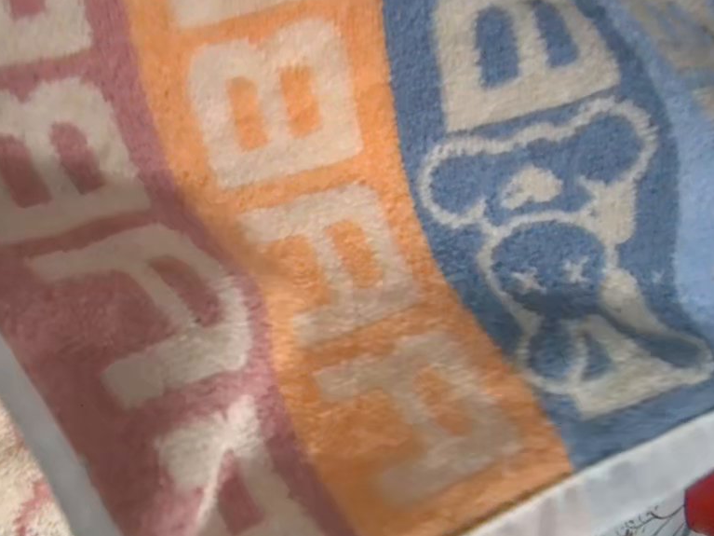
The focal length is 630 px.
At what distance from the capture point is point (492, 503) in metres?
0.15

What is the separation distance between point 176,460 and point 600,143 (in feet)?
0.46

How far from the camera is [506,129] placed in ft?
0.61

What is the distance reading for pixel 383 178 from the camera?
0.17 meters

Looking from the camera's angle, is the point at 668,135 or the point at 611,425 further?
the point at 668,135

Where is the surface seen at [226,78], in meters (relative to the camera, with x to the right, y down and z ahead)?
(-0.032, -0.043, 0.154)

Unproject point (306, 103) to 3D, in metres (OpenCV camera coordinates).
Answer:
(-0.014, -0.038, 0.164)

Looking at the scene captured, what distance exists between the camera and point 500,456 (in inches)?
6.20

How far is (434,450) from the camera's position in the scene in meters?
0.15

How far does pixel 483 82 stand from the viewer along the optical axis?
0.18 meters

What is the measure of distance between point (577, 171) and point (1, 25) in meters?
0.15

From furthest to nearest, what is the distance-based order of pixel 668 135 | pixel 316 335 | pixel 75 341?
pixel 668 135 → pixel 316 335 → pixel 75 341

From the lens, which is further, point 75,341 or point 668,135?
point 668,135

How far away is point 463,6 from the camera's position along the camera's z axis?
0.18m

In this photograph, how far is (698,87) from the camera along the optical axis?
20.8 centimetres

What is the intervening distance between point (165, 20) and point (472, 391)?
11.0cm

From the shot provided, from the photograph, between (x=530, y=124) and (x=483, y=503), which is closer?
(x=483, y=503)

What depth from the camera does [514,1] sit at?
18.7 cm

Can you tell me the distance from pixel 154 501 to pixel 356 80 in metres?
0.11

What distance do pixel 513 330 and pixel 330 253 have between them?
0.168 ft

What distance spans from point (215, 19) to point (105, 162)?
42 mm

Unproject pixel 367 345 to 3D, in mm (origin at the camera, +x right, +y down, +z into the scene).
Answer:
(1, 18, 161)

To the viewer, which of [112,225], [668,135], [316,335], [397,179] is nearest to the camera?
[112,225]
